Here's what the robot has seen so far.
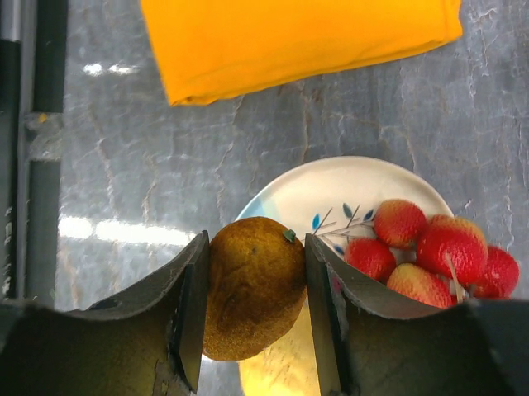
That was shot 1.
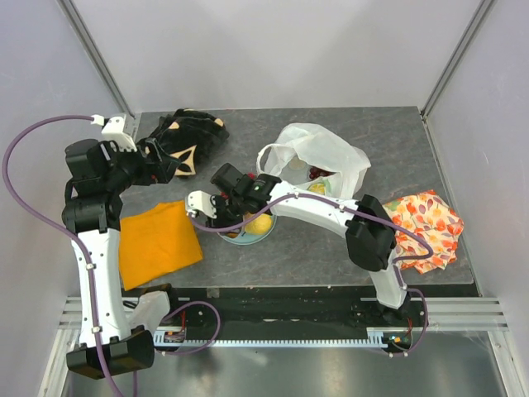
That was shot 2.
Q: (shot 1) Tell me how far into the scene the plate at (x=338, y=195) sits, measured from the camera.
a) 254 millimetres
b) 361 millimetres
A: a
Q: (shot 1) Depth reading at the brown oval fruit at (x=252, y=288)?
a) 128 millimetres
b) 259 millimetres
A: a
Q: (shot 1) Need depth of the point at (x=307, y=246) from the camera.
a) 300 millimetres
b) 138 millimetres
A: b
